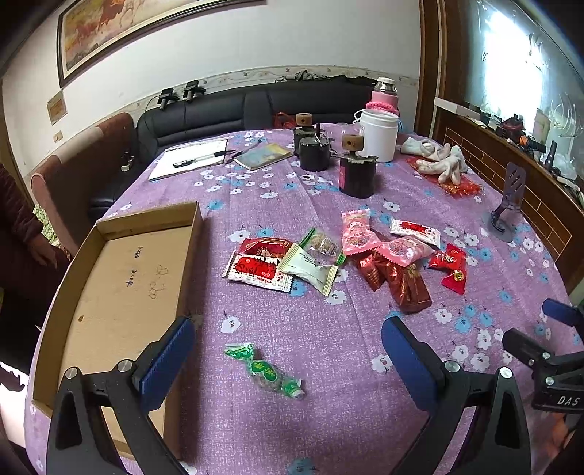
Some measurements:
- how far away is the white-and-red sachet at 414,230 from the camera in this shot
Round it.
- Approx. 26 cm
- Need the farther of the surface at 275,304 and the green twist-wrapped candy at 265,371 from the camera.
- The surface at 275,304
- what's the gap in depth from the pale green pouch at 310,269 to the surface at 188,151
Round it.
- Approx. 30 cm
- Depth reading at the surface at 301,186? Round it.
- Approx. 35 cm
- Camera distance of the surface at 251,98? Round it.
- Approx. 116 cm
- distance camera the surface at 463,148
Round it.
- Approx. 85 cm
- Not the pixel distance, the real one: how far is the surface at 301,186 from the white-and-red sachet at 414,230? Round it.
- Approx. 19 cm
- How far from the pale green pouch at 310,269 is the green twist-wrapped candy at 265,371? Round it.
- Approx. 11 cm
